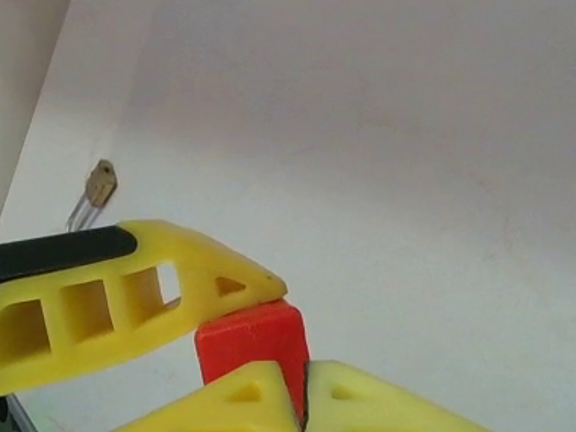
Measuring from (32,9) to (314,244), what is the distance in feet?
1.822

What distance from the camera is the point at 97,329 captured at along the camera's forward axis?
115mm

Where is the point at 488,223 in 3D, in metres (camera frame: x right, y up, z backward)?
(0.075, -0.003, -0.221)

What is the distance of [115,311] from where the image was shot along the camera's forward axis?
0.113 meters

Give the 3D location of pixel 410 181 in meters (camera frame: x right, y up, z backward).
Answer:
(0.052, 0.015, -0.252)

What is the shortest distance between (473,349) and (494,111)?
90 mm

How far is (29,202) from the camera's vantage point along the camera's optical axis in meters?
0.602

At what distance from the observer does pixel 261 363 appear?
0.295ft

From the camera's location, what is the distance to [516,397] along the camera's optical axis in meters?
0.200

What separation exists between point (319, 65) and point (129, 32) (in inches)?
10.42

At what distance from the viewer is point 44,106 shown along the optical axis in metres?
0.637

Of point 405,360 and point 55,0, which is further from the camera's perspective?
point 55,0

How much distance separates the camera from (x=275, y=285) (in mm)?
126

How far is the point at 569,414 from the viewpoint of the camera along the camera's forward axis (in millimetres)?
187

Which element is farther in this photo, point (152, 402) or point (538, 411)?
point (152, 402)

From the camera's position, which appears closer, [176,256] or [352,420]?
[352,420]

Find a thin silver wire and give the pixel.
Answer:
[96,184]

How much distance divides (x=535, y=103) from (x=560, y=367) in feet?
0.306
